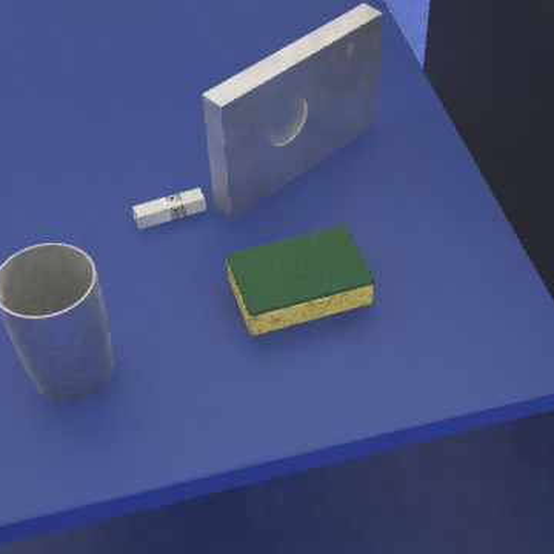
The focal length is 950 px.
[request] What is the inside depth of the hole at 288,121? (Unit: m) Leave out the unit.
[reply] 0.003
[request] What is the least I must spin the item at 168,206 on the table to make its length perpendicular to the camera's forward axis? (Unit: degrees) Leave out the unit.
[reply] 22
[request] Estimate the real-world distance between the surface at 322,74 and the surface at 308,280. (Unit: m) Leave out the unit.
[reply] 0.206
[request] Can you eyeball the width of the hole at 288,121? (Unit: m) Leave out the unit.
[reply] 0.051
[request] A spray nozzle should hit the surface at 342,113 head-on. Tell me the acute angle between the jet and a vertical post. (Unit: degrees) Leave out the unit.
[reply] 90
